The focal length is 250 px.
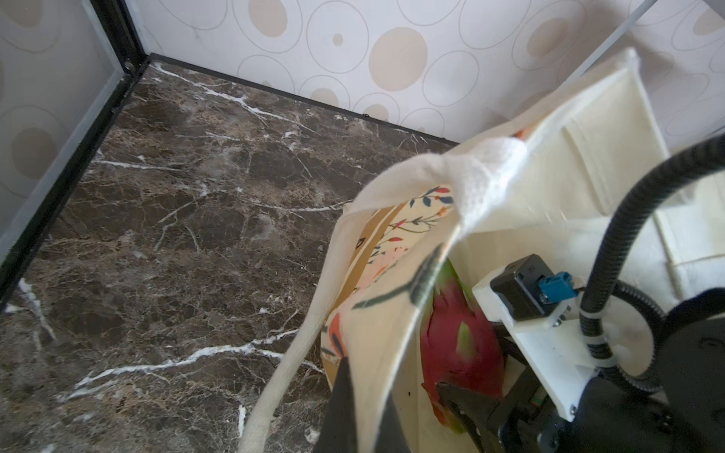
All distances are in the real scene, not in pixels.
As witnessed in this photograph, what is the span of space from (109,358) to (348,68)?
500 mm

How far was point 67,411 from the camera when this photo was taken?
0.727ft

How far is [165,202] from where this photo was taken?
1.051 ft

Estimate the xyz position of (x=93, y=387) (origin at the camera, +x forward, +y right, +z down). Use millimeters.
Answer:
(232, -244, 138)

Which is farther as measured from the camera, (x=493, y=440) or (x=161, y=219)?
(x=161, y=219)

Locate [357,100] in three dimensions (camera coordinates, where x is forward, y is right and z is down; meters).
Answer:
(0.514, -0.004, -0.241)

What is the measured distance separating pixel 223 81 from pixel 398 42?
0.999ft

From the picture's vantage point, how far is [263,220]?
0.35 meters

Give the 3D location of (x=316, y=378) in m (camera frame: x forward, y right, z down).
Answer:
(0.291, -0.048, 0.162)

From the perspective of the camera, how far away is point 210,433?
0.799 feet

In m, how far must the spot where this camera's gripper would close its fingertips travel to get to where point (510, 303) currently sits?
0.13

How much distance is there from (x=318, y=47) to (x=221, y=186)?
0.905 ft

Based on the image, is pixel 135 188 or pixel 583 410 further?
pixel 135 188

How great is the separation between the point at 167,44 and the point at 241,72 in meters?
0.12

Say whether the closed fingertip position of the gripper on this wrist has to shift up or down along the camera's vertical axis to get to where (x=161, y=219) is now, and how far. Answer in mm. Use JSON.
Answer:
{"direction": "up", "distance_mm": 59}

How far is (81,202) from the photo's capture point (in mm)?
292

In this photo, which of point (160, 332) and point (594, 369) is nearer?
point (594, 369)

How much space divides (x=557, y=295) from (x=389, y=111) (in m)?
0.47

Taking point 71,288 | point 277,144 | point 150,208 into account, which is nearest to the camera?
point 71,288

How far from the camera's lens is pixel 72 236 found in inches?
10.83

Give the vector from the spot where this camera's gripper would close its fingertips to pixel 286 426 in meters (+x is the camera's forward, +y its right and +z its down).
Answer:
(0.170, -0.075, 0.143)

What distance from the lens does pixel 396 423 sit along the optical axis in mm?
64

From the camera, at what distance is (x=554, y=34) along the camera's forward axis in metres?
0.42

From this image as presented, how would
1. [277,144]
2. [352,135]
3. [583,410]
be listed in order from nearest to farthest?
[583,410] → [277,144] → [352,135]

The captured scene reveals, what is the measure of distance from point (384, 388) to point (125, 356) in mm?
307

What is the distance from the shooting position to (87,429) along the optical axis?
0.22 meters

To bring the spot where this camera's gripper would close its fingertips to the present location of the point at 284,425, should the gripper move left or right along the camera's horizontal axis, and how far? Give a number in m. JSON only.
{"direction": "left", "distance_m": 0.077}
